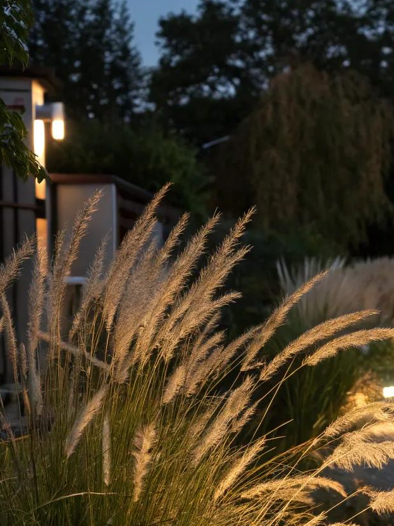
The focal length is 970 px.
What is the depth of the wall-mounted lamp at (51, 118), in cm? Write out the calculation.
Endpoints: (55, 102), (55, 141)
True size: about 34.9 cm
Size in pixels = 141 - 102 = 39 px
Distance = focal length * true size / size in pixels = 970 * 34.9 / 39 = 868.0 cm
